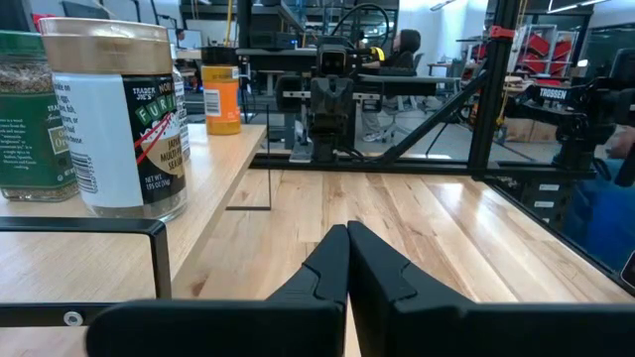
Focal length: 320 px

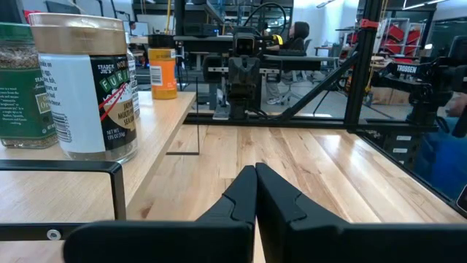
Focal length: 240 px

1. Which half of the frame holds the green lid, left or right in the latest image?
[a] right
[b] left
b
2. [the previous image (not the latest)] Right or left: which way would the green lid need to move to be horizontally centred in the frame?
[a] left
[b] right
b
